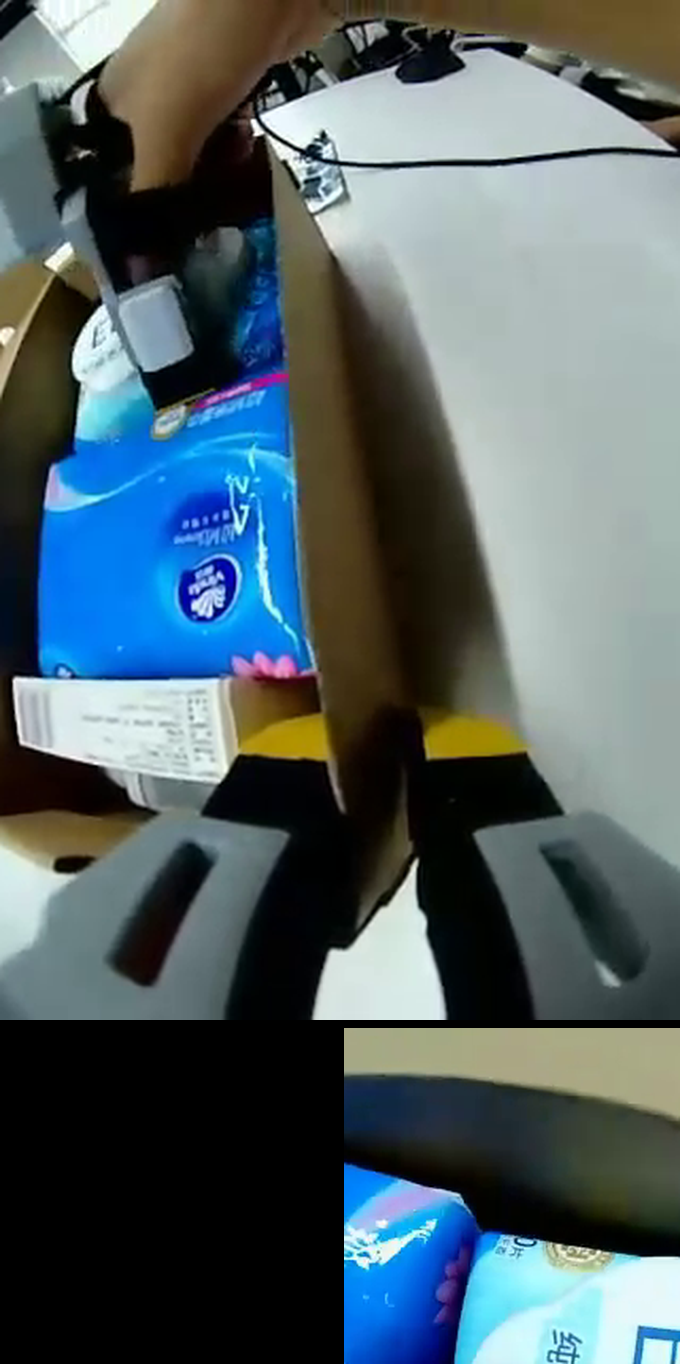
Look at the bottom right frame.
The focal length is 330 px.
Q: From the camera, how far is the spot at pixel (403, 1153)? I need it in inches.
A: Roughly 4.5 inches.
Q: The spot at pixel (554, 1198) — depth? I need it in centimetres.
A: It's 10.2 centimetres away.
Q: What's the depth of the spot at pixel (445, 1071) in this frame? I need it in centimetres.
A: 8.2 centimetres from the camera.
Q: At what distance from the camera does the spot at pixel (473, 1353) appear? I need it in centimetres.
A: About 8.1 centimetres from the camera.
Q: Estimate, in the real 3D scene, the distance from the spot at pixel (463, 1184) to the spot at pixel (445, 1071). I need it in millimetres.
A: About 44 millimetres, straight-line.
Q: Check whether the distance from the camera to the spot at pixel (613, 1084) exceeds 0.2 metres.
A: No
